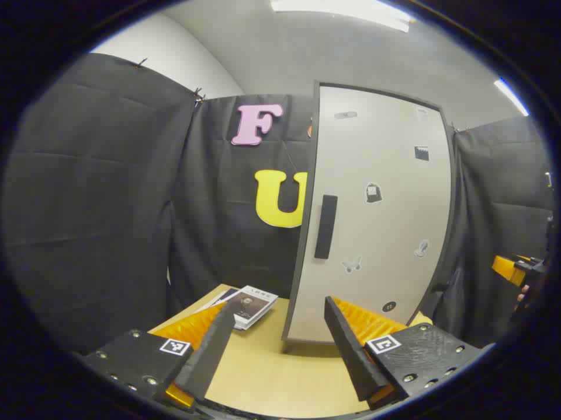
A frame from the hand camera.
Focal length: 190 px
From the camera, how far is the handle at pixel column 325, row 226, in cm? Approx. 38.4 cm
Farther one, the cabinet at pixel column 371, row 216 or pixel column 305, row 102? Pixel column 305, row 102
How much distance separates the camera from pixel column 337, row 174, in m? Approx. 0.403 m
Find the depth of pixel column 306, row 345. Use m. Approx. 0.567 m
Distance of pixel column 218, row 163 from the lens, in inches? Approx. 43.0 in
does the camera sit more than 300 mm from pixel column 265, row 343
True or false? True
